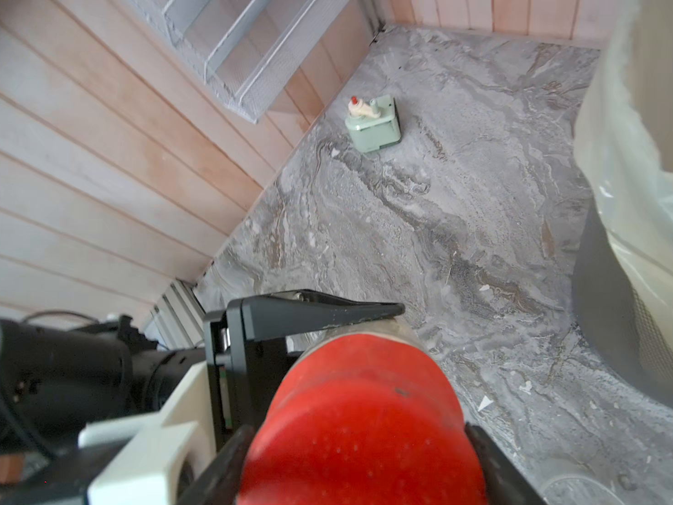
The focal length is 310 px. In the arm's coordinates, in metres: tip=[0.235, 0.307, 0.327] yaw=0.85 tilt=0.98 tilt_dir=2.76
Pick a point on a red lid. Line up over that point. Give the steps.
Red lid: pixel (360, 439)
Going straight down, the gripper lands at: (364, 444)
Gap right in the image ≈ 0.011 m
Gap up in the image ≈ 0.003 m
Image right, in the arm's axes = (cos(yaw), sin(yaw)) = (cos(0.85), sin(0.85)) = (0.660, 0.751)
Image up, in the arm's axes = (-sin(yaw), cos(yaw)) = (-0.751, 0.660)
Move = gap right · image right + gap up · image up = 0.011 · (0.660, 0.751) + 0.003 · (-0.751, 0.660) = (0.005, 0.010) m
Target = tip + move = (0.235, 0.307) + (0.005, 0.010) = (0.240, 0.317) m
Distance to move = √(0.005² + 0.010²) = 0.011 m
Lined up before moving (within 0.02 m)? 0.011 < 0.02, so yes
